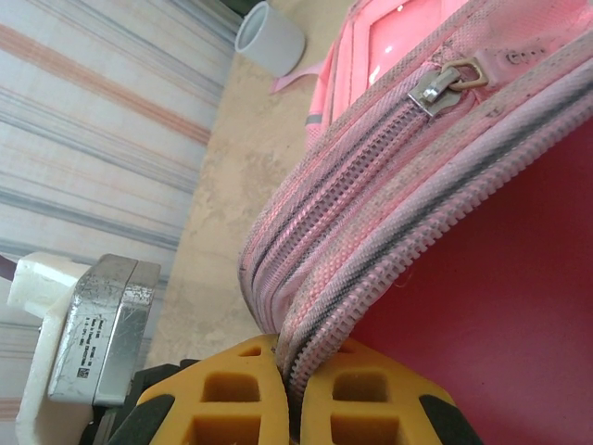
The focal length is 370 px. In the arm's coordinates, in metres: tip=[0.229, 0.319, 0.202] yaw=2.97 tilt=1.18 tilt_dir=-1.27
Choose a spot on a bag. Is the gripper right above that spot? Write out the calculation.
Bag: pixel (517, 101)
Spot straight below the gripper: (402, 367)
Gap right in the image ~ 0.065 m
Gap up in the image ~ 0.034 m
Image right, in the arm's axes = (cos(yaw), sin(yaw)) = (cos(2.97), sin(2.97)) = (-0.985, 0.171)
Image up, in the arm's axes = (-sin(yaw), cos(yaw)) = (-0.171, -0.985)
Move = gap right * image right + gap up * image up = 0.065 * (-0.985, 0.171) + 0.034 * (-0.171, -0.985) = (-0.070, -0.022) m
New position = tip + move = (0.229, 0.319) + (-0.070, -0.022) = (0.159, 0.297) m
Length of the move = sqrt((-0.070)**2 + (-0.022)**2) = 0.073 m
Lined up (within 0.02 m)? 0.073 >= 0.02, so no
